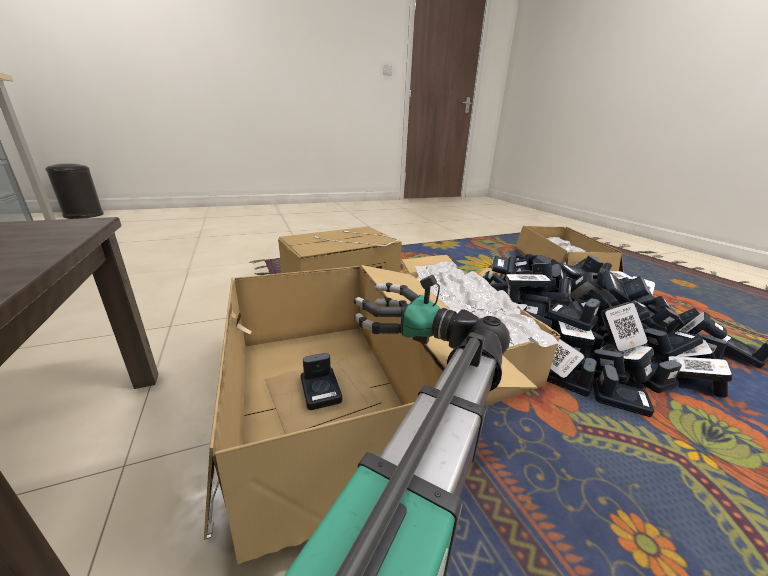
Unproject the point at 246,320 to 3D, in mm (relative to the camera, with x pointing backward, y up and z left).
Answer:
(-1057, -104, 440)

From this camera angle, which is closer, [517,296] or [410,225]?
[517,296]

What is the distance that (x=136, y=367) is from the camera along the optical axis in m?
0.886

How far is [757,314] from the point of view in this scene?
145.3cm

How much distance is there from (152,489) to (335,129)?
325.6cm

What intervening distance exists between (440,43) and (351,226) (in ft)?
7.347

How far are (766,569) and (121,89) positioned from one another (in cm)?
391.5

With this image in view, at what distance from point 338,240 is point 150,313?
0.797 meters

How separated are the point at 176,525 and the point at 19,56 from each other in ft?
11.231

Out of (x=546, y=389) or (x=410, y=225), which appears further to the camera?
(x=410, y=225)

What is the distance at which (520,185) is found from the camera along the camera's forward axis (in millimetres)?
3726

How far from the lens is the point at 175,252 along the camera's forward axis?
75.71 inches

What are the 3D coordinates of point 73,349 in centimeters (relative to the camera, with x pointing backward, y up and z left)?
(-106.1, -19.8, 99.8)

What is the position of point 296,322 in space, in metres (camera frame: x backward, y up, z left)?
(-1.121, -0.117, 0.297)

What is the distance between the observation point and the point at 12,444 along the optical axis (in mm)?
741

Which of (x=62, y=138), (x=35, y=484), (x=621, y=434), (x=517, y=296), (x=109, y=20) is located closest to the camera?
(x=35, y=484)

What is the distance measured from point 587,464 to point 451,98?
3752 millimetres

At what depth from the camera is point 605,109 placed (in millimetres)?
2774

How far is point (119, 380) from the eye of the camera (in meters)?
0.939

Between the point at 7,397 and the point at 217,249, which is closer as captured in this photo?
the point at 7,397

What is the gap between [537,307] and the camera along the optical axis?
112.4 centimetres

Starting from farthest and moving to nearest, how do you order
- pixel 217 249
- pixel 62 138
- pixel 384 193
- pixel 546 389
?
pixel 384 193, pixel 62 138, pixel 217 249, pixel 546 389

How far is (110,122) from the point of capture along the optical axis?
261.1 cm
